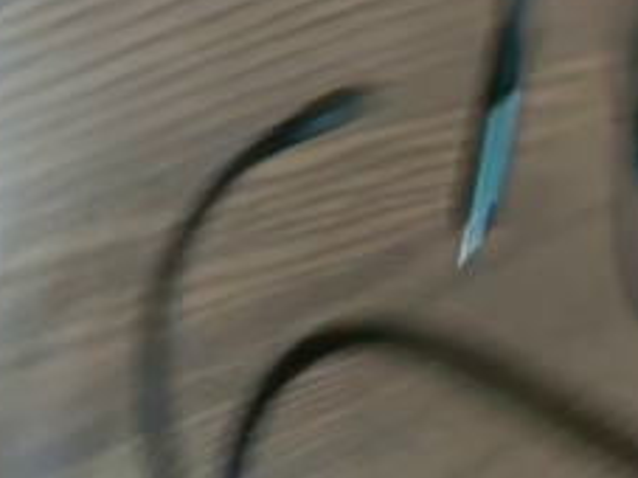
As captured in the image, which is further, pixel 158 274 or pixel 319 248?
pixel 319 248

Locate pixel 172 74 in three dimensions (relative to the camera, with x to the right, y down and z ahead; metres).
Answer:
(-0.060, -0.066, 0.369)

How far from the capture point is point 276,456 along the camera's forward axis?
15.01 inches

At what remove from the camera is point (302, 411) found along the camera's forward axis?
0.390m

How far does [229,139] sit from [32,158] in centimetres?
8.5

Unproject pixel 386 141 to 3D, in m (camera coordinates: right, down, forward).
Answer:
(0.028, -0.043, 0.427)

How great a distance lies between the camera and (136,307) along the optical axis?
351 mm

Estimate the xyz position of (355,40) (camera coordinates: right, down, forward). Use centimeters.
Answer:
(1.4, -8.8, 42.2)

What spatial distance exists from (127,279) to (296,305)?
78mm

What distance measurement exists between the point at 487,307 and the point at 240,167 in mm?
147

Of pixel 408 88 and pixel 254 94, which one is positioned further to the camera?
pixel 408 88

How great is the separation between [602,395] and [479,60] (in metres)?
0.184

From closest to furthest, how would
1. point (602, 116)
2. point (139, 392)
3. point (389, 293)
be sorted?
1. point (139, 392)
2. point (389, 293)
3. point (602, 116)

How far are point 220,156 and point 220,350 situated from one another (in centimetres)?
8.0

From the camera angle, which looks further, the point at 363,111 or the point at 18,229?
the point at 363,111

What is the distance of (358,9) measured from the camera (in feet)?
1.394

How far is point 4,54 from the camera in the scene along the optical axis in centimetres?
33.0

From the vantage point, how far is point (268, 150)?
391 millimetres

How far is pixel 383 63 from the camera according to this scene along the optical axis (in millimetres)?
430

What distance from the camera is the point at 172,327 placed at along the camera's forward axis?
359mm

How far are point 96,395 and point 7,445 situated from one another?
39mm

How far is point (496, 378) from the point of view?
454mm

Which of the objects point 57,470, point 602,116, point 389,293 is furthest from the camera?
point 602,116
